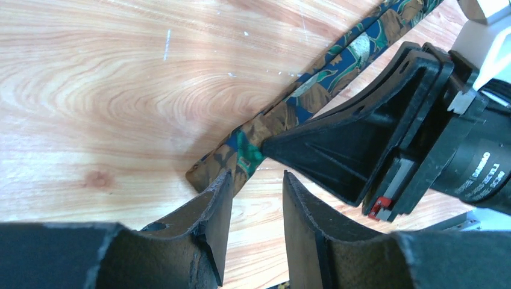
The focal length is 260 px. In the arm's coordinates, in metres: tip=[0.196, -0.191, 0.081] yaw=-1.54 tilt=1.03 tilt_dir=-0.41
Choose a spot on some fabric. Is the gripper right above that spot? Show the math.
Fabric: pixel (237, 156)
Spot straight below the gripper: (204, 167)
Offset right in the picture ≈ 0.015 m
Offset up in the picture ≈ 0.010 m
Picture right, in the arm's axes = (cos(yaw), sin(yaw)) = (cos(-1.54), sin(-1.54)) = (0.031, -1.000)
Picture up, in the arm's axes = (-sin(yaw), cos(yaw)) = (1.000, 0.031)
Move = offset right · picture right + offset up · picture up = 0.015 · (0.031, -1.000) + 0.010 · (1.000, 0.031) = (0.010, -0.015) m
Goal = tip + move = (0.196, -0.191) + (0.010, -0.015) = (0.206, -0.206) m
Distance to move = √(0.010² + (-0.015)²) = 0.018 m
Lined up (within 0.02 m)? 0.018 < 0.02, so yes
